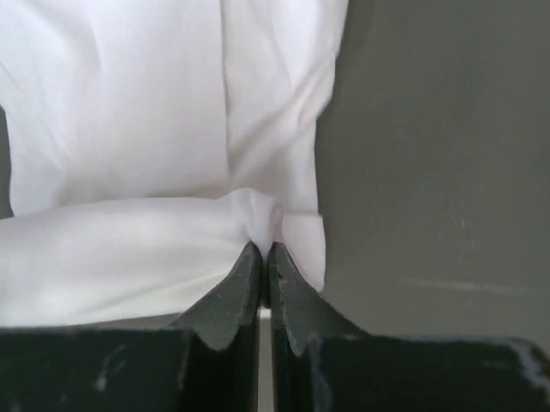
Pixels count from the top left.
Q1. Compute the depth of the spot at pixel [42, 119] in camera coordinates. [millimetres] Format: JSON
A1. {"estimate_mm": 266}

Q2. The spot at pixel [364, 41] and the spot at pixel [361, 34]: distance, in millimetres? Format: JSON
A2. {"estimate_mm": 5}

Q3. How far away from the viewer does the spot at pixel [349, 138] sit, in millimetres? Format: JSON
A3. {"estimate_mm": 253}

